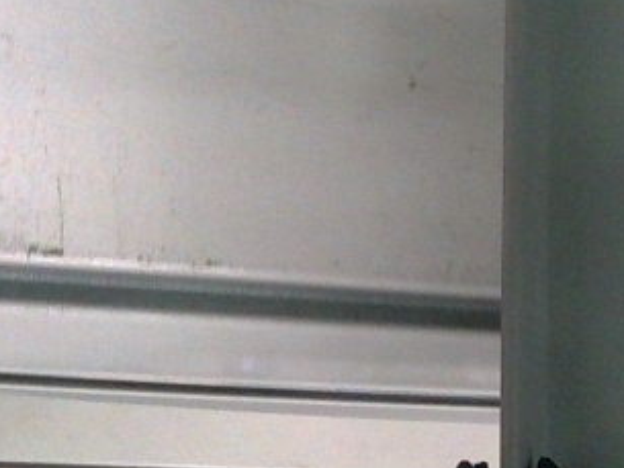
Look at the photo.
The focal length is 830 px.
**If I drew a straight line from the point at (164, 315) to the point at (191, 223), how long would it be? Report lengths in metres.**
0.019 m

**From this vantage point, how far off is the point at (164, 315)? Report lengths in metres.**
0.164 m

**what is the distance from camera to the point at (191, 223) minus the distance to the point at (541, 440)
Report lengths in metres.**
0.070 m

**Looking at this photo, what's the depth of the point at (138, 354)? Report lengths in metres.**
0.166 m

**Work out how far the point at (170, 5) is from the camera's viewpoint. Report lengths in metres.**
0.176 m

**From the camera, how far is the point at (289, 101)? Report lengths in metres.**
0.172 m

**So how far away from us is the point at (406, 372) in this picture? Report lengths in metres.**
0.169 m

